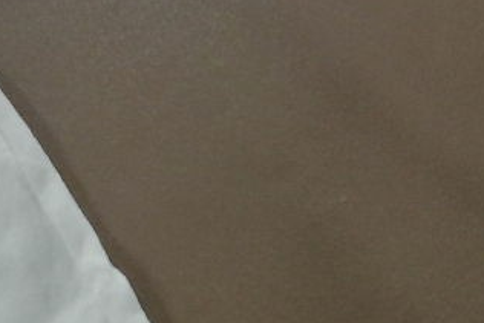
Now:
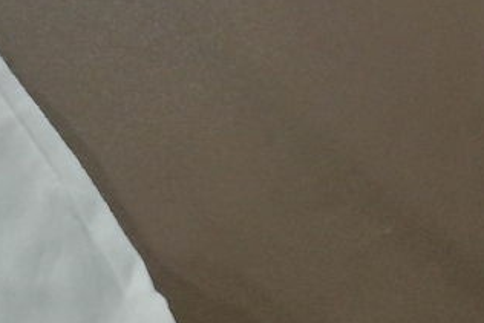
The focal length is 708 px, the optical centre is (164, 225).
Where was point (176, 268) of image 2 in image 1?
[129, 239]
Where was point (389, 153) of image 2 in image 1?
[347, 119]
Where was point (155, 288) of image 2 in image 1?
[108, 259]
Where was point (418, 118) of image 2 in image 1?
[377, 82]
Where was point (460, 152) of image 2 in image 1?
[419, 117]
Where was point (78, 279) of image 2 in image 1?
[30, 250]
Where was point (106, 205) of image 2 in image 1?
[58, 175]
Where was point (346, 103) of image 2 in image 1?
[304, 67]
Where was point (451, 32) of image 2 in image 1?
out of view
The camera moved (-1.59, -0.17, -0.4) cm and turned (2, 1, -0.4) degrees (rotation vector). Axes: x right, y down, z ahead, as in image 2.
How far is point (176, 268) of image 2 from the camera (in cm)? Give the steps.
Same point in image 1: (129, 239)
Lens distortion: small
With the camera's turn undone = (129, 239) rotated by (-2, -1, 0.4) degrees = (116, 263)
Shift in x = 116 - 176 = -60 px
Pixels from centre = 116 - 164 = -48 px
Depth = (focal length * move right - pixels from centre * move ahead) / shift = (708 * (-1.59) - (-48) * (-0.4)) / (-60) = (-1125.72 - 19.2) / (-60) = -1144.92 / (-60) = 19.1 cm
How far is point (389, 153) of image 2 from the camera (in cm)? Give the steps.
Same point in image 1: (347, 119)
Lens distortion: small
With the camera's turn undone = (347, 119) rotated by (-2, -1, 0.4) degrees = (334, 146)
Shift in x = 334 - 389 = -55 px
Pixels from centre = 334 - 164 = 170 px
Depth = (focal length * move right - pixels from centre * move ahead) / shift = (708 * (-1.59) - 170 * (-0.4)) / (-55) = (-1125.72 - (-68)) / (-55) = -1057.72 / (-55) = 19.2 cm
